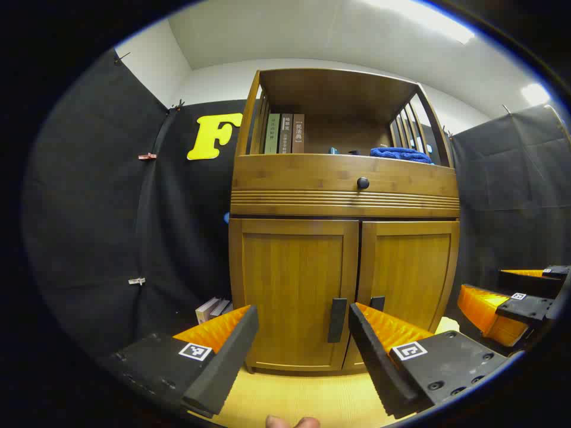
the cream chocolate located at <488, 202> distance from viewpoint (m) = not in view
line length the round black knob located at <363, 182> to the spot at <327, 160> (m) = 0.098
blue cloth pixel = <401, 154>
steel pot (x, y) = no steel pot visible
